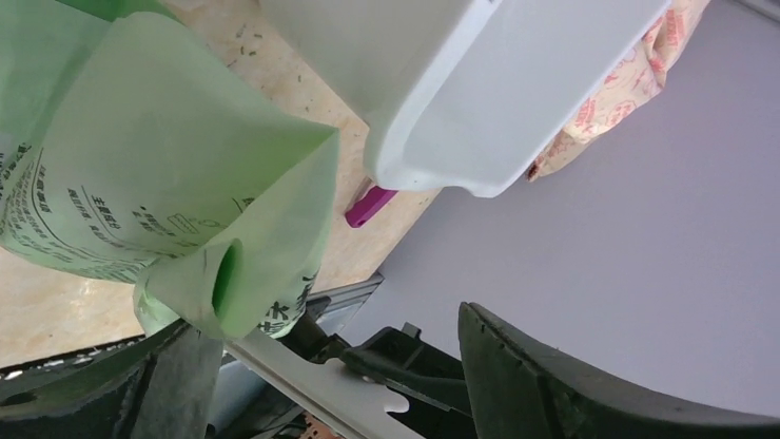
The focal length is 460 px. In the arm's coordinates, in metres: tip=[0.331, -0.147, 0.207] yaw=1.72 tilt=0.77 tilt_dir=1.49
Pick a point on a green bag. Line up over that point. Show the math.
Green bag: pixel (117, 160)
Where the gripper would land: (68, 42)
Error right in the image ≈ -0.025 m, after correcting for the viewing angle (in raw pixels, the point is right of the landing spot)
Error up in the image ≈ 0.028 m, after correcting for the viewing angle (in raw pixels, the point is below the landing spot)
Image right, in the arm's axes = (cos(yaw), sin(yaw)) = (cos(1.72), sin(1.72)) = (-0.149, 0.989)
Image up, in the arm's axes = (-sin(yaw), cos(yaw)) = (-0.989, -0.149)
Move = error right × image right + error up × image up = -0.025 × (-0.149, 0.989) + 0.028 × (-0.989, -0.149) = (-0.024, -0.029) m
New position = tip + move = (0.331, -0.147) + (-0.024, -0.029) = (0.307, -0.176) m
Distance to move = √((-0.024)² + (-0.029)²) = 0.038 m
Lined up before the move (within 0.02 m)? 0.038 ≥ 0.02, so no
